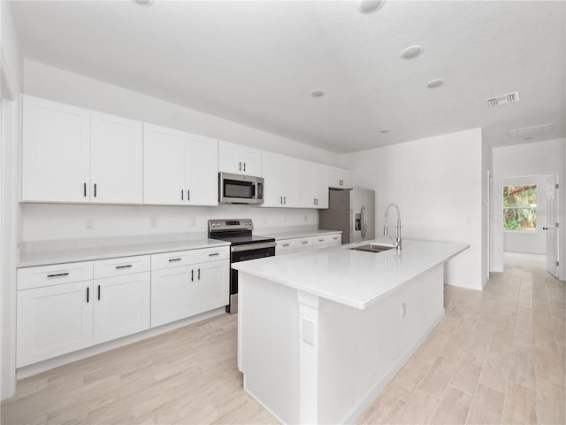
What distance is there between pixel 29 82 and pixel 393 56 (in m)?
3.30

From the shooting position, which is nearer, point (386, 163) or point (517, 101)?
point (517, 101)

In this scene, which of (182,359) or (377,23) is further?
(182,359)

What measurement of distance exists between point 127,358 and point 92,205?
154 centimetres

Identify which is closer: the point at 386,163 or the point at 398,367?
the point at 398,367

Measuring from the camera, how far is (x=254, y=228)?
14.1 feet

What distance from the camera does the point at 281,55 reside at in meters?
2.22

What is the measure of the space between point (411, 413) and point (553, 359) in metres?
1.66

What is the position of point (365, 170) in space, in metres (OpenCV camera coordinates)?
(1.81, -0.92, 5.66)

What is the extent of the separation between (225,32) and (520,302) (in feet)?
16.0

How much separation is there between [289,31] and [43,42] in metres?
2.01

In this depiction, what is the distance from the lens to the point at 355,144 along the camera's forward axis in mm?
5215

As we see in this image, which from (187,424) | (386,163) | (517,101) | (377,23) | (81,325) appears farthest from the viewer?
(386,163)

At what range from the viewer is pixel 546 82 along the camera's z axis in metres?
2.63

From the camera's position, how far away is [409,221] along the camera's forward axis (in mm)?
4957

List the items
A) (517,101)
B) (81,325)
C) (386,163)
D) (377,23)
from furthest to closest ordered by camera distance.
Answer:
(386,163), (517,101), (81,325), (377,23)

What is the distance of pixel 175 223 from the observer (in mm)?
3320

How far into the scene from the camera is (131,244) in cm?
287

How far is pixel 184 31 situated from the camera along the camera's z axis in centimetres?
194

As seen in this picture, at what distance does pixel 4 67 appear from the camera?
1547 millimetres

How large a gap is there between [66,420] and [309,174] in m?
4.13

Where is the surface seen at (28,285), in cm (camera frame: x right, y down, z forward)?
(-190, 54, 193)

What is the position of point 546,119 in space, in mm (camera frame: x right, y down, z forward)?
(3739, -1322, 3666)
